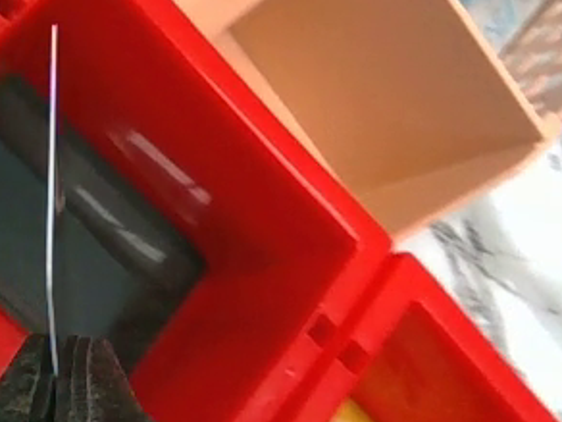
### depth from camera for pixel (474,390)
Close to 24.7 cm.

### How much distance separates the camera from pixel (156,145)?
Approximately 24.6 cm.

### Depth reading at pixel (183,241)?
It's roughly 27.8 cm from the lens.

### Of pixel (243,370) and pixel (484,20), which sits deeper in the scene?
It would be pixel (484,20).

